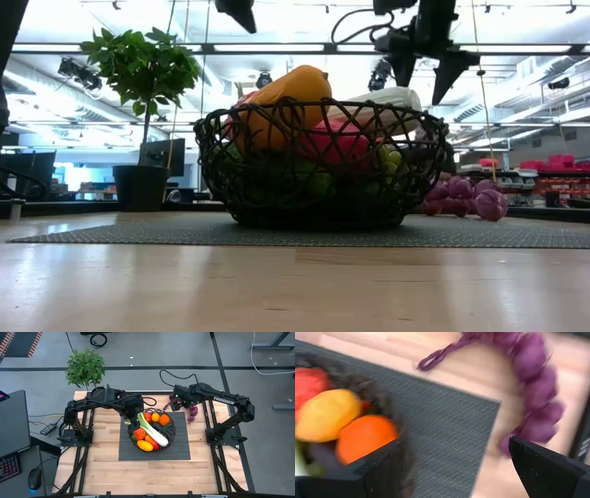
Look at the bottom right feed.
Input: The point at <439, 408> to the orange at <366, 438>, how far?
Output: 15.6 cm
Input: The orange at <366, 438> — depth?
Output: 18.8 cm
Input: Please report the distance between the lens and the point at <330, 407>.
Output: 19.8 cm
